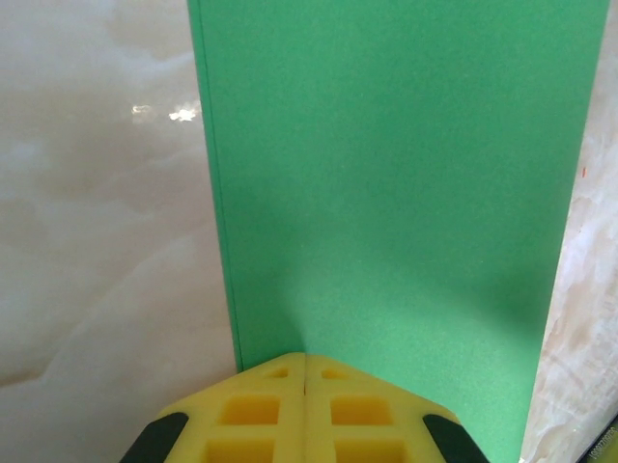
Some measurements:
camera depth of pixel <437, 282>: 11.6 cm
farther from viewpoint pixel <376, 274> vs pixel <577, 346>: pixel <577, 346>
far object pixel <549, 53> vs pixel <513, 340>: pixel <513, 340>
